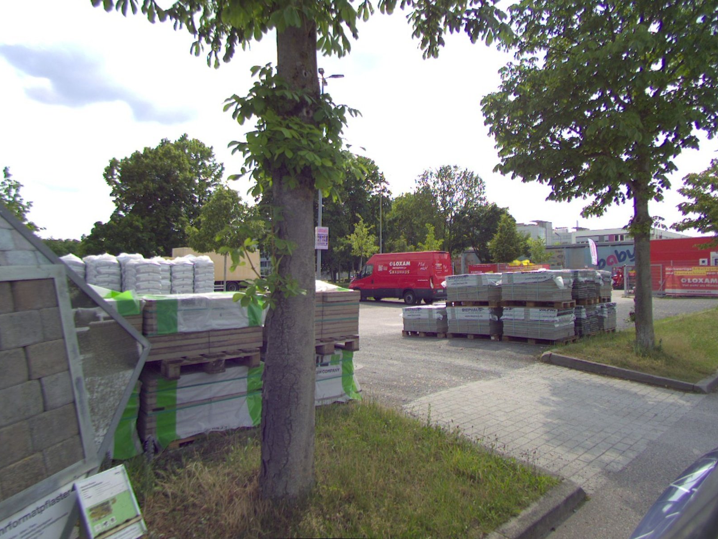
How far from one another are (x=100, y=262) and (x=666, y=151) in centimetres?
1516

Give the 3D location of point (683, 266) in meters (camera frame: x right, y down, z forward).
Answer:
(20.07, -0.21, 29.26)

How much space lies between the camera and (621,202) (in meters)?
9.57

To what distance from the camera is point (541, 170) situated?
7710 millimetres

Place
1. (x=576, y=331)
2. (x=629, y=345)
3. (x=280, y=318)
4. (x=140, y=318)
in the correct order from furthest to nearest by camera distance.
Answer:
(x=576, y=331)
(x=629, y=345)
(x=280, y=318)
(x=140, y=318)

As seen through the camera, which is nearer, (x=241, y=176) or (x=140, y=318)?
(x=241, y=176)

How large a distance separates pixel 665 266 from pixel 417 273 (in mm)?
20495

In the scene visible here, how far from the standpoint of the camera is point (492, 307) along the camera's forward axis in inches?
377

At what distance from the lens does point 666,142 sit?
8.76 m

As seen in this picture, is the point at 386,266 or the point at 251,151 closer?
the point at 251,151

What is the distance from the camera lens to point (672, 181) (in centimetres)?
776

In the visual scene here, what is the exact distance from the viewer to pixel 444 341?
376 inches

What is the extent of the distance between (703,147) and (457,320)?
5251 mm

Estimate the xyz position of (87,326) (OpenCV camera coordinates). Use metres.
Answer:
(-1.87, 0.38, 2.94)

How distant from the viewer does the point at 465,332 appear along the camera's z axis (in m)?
10.00

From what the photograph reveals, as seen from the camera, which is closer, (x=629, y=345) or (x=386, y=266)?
(x=629, y=345)

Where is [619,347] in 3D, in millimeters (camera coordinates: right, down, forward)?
(4266, 1241, 7694)

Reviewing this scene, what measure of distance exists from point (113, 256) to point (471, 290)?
11.9m

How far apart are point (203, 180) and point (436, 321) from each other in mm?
67050

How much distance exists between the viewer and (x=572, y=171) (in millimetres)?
7438

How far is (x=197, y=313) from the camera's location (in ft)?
11.4

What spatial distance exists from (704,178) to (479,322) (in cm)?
1054

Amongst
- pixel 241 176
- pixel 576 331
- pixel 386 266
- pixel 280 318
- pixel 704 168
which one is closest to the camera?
pixel 241 176
